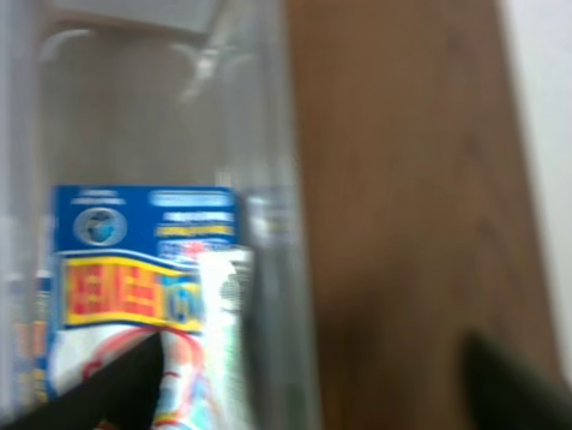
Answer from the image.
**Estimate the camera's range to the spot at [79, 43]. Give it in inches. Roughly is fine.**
About 10 in from the camera.

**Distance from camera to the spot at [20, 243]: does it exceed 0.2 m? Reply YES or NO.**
YES.

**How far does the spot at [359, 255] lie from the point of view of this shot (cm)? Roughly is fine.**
I'd estimate 33 cm.

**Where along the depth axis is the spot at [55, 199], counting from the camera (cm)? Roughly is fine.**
The spot at [55, 199] sits about 22 cm away.

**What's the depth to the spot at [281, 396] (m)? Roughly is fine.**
About 0.28 m.

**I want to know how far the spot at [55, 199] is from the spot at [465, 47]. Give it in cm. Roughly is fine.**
Just about 42 cm.

